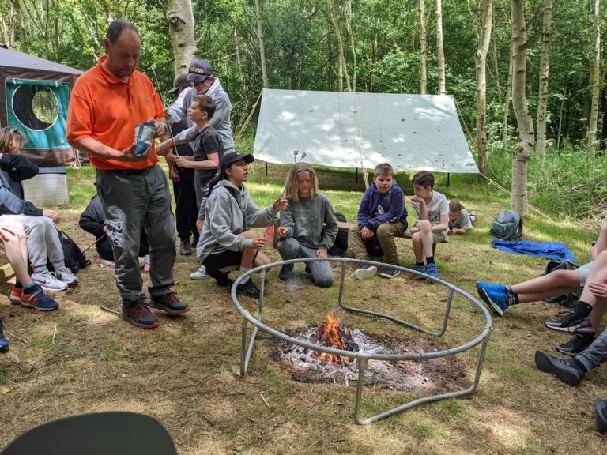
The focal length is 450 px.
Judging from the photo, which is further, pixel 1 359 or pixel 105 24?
pixel 105 24

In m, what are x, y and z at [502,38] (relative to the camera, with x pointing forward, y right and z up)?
(18.08, 7.92, 7.54)

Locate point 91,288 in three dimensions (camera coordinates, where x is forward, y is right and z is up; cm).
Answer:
(387, -181, -52)

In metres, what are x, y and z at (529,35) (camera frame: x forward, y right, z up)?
(17.44, 8.70, 7.39)

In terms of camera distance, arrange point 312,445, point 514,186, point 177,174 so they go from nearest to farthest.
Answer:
point 312,445
point 177,174
point 514,186

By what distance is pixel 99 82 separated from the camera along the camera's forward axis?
109 inches

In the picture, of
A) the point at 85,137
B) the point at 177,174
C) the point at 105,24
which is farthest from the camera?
the point at 105,24

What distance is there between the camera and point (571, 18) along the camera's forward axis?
1669 cm

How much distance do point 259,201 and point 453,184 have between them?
4.83 meters

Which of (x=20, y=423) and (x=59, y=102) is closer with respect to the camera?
(x=20, y=423)

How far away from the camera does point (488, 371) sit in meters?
2.86

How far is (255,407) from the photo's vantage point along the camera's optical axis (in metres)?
2.37

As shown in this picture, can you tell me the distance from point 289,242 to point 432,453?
252cm

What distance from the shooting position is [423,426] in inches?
90.0

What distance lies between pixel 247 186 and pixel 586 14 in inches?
585

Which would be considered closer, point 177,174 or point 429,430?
point 429,430

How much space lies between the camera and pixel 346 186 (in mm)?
9875

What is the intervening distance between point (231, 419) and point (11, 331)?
5.96 ft

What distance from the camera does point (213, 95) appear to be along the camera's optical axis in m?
4.39

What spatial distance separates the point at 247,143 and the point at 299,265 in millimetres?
10769

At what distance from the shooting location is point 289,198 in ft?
14.2

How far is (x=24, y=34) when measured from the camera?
15562 millimetres

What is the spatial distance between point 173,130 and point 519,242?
171 inches
